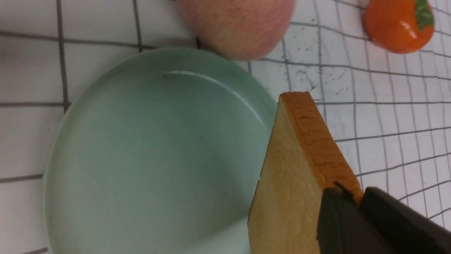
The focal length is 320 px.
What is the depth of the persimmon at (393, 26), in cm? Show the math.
True span ≈ 8.0 cm
Opposite edges: (365, 26), (433, 26)
Span in pixels = 433 - 365 = 68 px
Distance from the camera = focal length × true span / span in pixels = 320 × 8.0 / 68 = 37.6 cm
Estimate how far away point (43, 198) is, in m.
0.17
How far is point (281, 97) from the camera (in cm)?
17.9
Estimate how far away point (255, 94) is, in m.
0.26
